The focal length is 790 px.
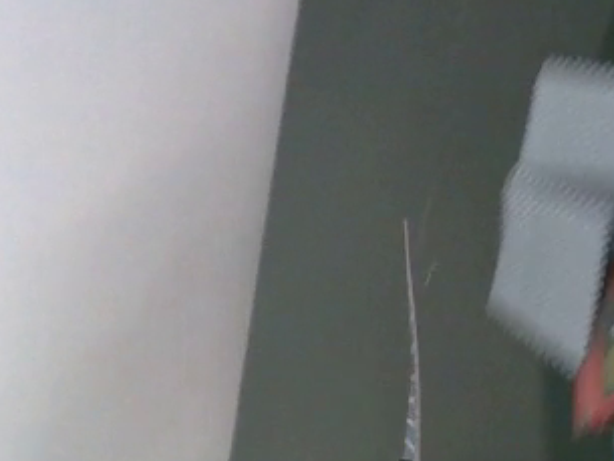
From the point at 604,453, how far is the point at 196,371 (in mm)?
534

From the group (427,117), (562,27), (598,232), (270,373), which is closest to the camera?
(598,232)

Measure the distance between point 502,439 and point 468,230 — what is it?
10.4 centimetres

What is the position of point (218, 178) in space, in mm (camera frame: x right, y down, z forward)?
(-79, -47, 733)

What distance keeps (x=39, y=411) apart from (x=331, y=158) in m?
0.37

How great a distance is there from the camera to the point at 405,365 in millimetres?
438

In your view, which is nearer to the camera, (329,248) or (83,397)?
(329,248)

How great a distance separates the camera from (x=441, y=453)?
39.7 cm

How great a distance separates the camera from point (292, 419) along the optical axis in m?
0.59

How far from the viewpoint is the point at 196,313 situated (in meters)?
0.76

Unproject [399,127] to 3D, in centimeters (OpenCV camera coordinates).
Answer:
(5.6, -6.1, 46.7)

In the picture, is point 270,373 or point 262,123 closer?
point 270,373

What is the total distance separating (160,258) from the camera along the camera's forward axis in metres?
0.73

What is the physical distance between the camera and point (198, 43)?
0.70 metres

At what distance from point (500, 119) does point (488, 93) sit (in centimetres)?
1.8

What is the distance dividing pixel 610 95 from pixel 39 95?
1.640 feet

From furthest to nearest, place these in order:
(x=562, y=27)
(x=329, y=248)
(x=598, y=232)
(x=329, y=248), (x=562, y=27), (x=598, y=232)

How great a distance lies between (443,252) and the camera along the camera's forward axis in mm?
410

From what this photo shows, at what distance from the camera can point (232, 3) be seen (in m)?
0.70

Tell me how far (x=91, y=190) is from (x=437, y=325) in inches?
15.37

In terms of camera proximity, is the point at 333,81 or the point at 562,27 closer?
the point at 562,27

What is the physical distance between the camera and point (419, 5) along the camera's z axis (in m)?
0.46

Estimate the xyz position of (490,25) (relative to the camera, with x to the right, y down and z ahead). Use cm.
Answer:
(9.2, -10.2, 38.6)
